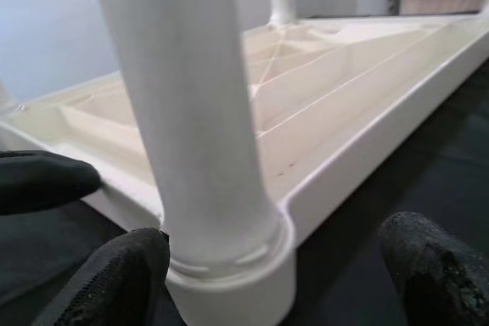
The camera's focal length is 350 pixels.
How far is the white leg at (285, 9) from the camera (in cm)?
48.7
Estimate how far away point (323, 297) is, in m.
0.146
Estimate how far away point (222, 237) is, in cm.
11.0
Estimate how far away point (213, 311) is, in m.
0.122
